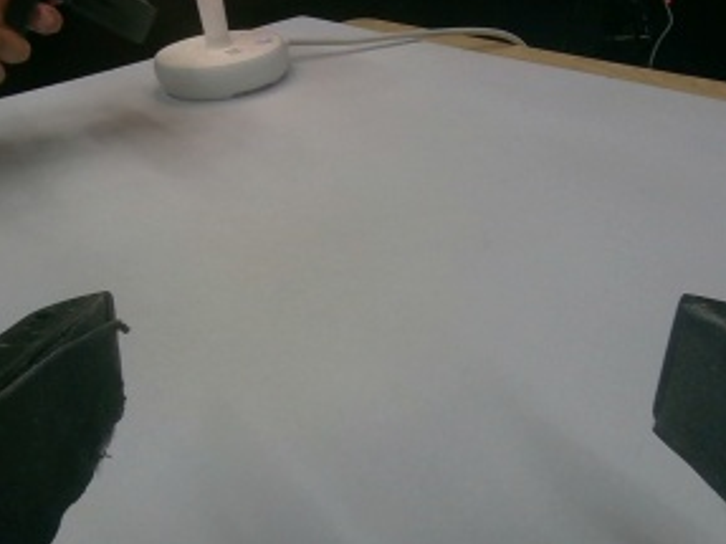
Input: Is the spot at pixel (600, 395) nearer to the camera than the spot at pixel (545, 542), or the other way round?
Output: spot at pixel (545, 542)
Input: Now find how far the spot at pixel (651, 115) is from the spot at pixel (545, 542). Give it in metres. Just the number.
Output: 0.320
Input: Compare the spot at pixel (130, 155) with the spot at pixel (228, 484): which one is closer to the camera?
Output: spot at pixel (228, 484)
